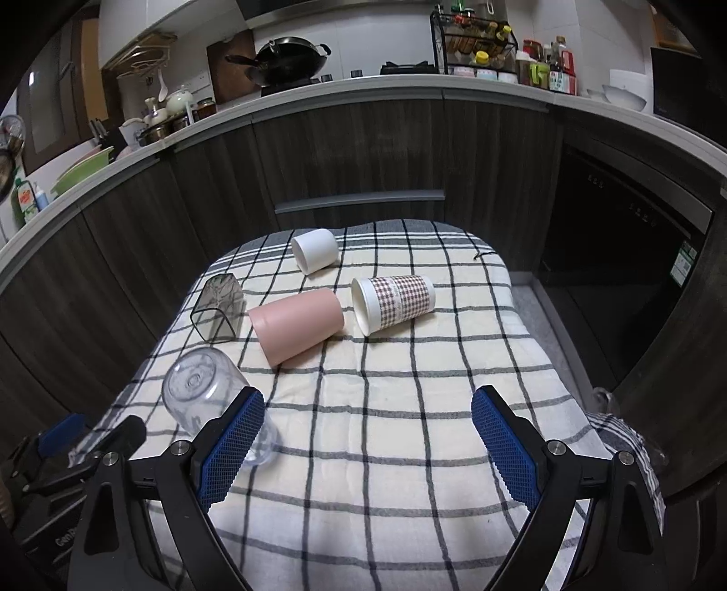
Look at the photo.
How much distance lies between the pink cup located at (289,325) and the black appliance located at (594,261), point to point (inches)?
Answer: 31.0 in
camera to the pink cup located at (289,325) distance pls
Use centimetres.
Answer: 29.9 cm
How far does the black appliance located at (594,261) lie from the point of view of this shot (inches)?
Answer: 22.9 in
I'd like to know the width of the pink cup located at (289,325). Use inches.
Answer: 2.5 in
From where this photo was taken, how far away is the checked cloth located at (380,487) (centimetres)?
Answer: 21.2 cm
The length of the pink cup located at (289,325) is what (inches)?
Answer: 4.0 in
